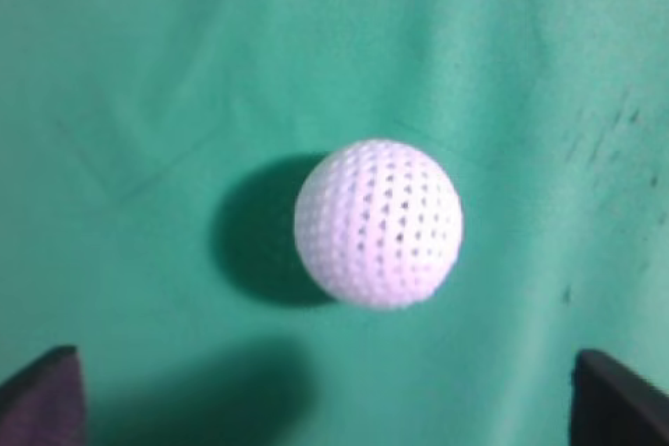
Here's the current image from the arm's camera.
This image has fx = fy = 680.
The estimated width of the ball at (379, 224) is 38 millimeters.
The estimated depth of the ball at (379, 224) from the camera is 145 millimeters.
